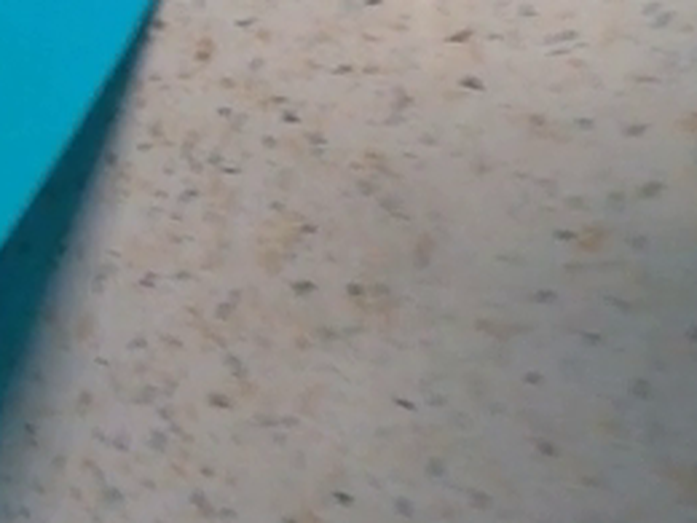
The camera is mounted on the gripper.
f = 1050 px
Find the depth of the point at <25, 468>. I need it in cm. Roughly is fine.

18 cm

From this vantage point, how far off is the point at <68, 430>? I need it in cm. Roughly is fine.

17 cm

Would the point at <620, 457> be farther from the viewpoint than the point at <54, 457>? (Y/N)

N

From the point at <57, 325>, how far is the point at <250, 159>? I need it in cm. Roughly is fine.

4 cm

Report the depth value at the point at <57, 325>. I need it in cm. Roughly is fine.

18 cm

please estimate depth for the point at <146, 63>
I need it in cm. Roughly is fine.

18 cm

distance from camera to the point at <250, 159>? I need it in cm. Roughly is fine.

16 cm

